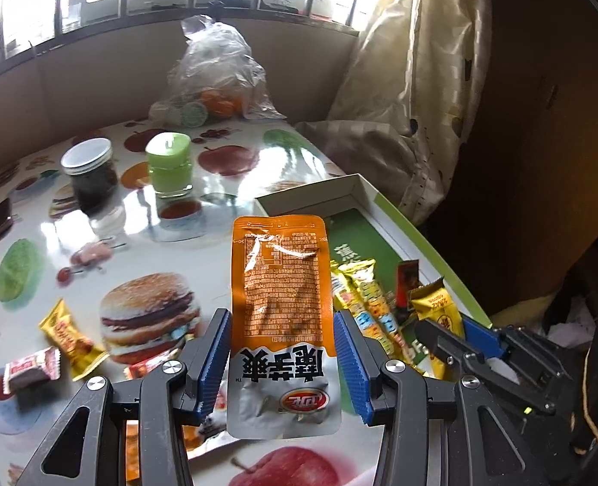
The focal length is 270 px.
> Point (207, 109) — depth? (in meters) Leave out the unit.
0.402
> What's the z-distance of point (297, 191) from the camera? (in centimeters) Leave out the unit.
28.2
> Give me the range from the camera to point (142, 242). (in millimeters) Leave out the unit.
236
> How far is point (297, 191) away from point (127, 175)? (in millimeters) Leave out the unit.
234
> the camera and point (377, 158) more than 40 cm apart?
yes
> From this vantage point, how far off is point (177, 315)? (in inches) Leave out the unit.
7.8
